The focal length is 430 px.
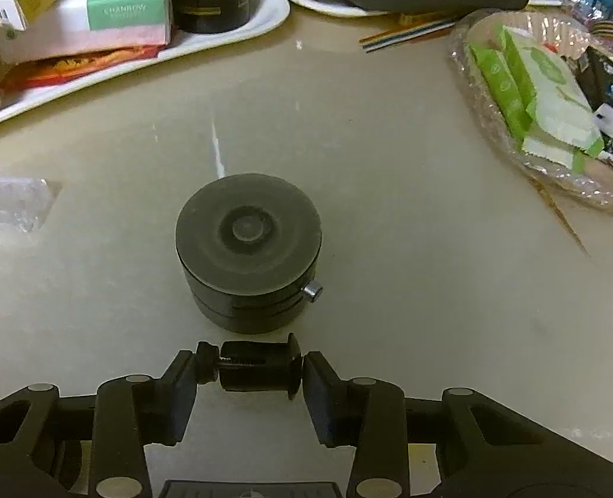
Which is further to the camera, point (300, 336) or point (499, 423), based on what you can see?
point (300, 336)

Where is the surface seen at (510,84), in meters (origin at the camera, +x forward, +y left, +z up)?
(0.257, -0.138, 0.107)

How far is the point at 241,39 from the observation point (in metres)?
0.291

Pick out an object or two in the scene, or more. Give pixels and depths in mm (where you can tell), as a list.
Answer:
- clear plastic case (0, 204)
- black round cylinder (249, 251): 168 mm
- small black screw adapter (257, 369): 135 mm

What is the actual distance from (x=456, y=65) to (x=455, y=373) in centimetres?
23.9

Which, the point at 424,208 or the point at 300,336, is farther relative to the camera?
the point at 424,208

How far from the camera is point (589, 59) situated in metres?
0.270

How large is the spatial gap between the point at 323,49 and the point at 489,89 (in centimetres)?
12.8

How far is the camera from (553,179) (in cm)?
24.6

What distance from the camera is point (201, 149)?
0.251 metres

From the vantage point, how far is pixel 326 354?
0.192 metres

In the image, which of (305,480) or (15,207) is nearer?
(305,480)

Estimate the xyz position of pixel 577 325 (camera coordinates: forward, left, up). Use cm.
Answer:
(20.8, -15.1, -4.1)

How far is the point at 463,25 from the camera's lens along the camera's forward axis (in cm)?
30.2

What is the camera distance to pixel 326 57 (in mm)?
311

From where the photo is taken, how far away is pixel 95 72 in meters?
0.256

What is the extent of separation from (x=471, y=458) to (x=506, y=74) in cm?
27.3

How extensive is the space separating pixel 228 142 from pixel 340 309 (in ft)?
0.399
